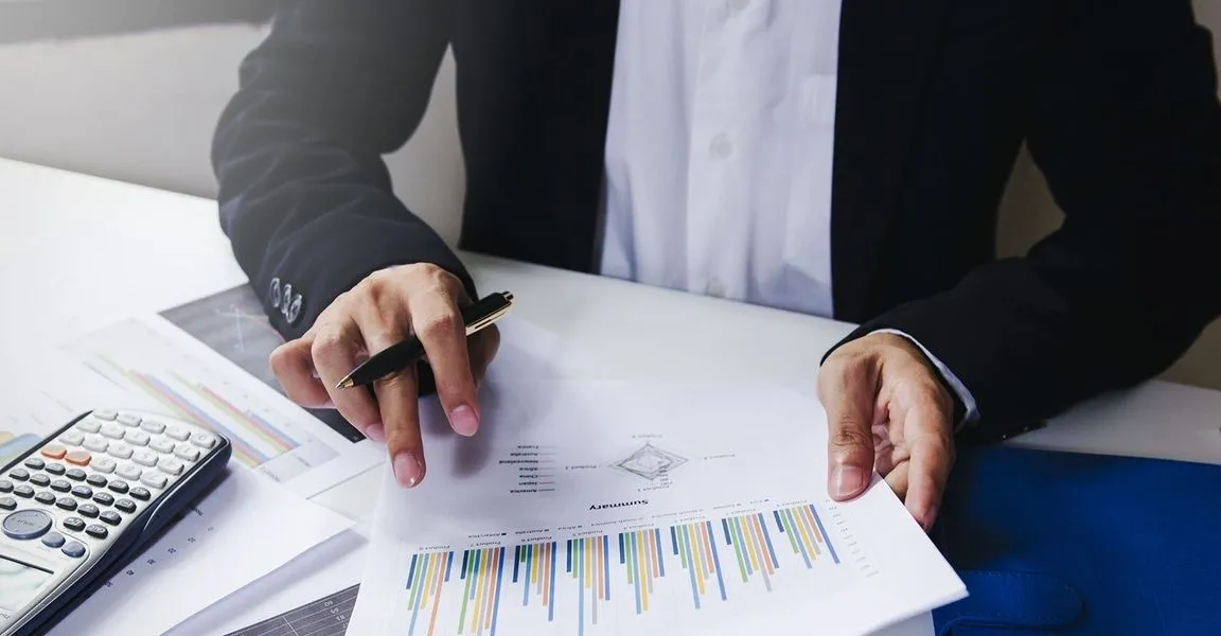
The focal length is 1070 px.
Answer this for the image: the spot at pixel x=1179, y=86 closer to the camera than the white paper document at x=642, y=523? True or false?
false
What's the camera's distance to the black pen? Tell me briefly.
Looks like 47.0 centimeters.
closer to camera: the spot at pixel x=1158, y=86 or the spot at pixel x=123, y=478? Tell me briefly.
Looks like the spot at pixel x=123, y=478.
